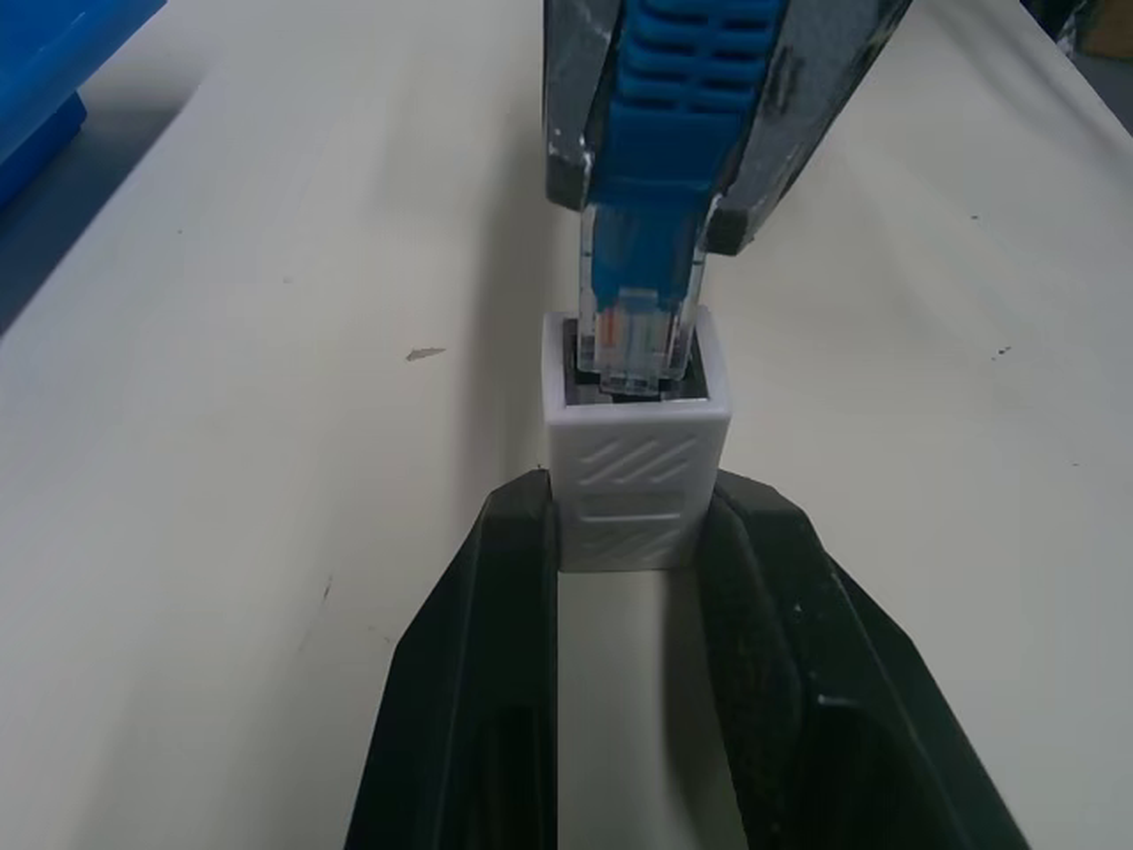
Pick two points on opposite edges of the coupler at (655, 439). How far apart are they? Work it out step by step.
Physical size ≈ 2.0 cm
Edge pixels: (548, 444), (725, 436)
Size in pixels = sqrt((725 - 548)^2 + (444 - 436)^2) = 177 px
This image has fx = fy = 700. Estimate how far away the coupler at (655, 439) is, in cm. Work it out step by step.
Depth = focal length * physical size / size in pixels = 700 * 2.0 / 177 = 7.9 cm
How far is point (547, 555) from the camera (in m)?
0.072
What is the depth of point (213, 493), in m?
0.114
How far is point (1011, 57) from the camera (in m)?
0.223
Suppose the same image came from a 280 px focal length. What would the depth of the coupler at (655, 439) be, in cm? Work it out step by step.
Depth = focal length * physical size / size in pixels = 280 * 2.0 / 177 = 3.2 cm
